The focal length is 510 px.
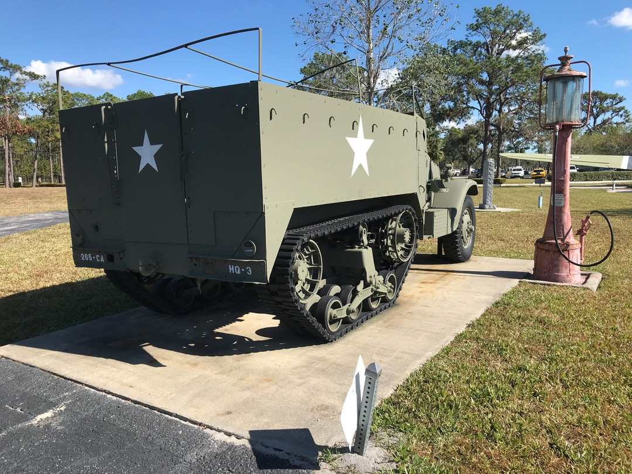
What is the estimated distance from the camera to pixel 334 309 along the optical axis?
5.03 meters

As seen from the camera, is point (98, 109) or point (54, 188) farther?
point (54, 188)

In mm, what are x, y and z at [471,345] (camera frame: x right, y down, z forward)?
(1467, 1027, 4784)

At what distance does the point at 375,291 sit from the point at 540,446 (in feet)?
9.23

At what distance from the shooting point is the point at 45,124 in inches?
1616

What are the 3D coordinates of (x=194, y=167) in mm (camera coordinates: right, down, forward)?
(-1015, -581, 4239)

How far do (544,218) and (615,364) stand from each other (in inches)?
514

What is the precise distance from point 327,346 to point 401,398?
1288 mm

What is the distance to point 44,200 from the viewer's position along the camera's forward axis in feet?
92.4

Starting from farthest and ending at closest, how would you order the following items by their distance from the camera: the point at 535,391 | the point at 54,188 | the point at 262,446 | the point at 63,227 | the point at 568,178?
the point at 54,188 → the point at 63,227 → the point at 568,178 → the point at 535,391 → the point at 262,446

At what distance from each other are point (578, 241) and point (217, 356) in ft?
17.4

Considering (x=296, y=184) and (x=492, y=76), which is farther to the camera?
(x=492, y=76)

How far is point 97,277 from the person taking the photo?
8.35 meters

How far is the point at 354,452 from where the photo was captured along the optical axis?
10.2 feet

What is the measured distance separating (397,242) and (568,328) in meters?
2.09

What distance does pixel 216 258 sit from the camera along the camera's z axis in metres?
4.18

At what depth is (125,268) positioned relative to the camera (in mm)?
4751

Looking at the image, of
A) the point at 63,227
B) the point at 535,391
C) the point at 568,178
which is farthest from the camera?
the point at 63,227

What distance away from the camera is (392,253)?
243 inches

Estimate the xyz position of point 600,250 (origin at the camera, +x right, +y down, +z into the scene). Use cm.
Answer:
(544, 25, 971)

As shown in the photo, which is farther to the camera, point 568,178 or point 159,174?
point 568,178

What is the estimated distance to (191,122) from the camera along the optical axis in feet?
13.7

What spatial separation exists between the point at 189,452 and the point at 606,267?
7.30 meters
